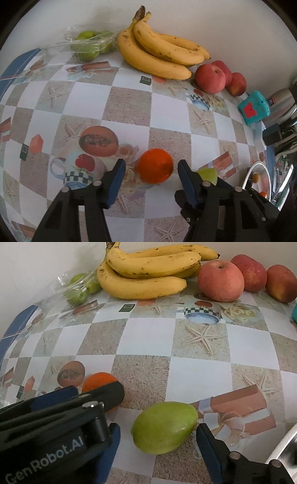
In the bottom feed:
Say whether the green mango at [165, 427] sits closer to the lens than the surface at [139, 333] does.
yes
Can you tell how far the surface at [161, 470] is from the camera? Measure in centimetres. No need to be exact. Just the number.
11
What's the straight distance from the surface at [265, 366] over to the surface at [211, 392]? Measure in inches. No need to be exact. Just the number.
3
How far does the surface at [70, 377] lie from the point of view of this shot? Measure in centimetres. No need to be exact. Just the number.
19
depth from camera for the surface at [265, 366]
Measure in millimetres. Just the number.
136
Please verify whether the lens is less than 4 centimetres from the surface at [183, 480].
no
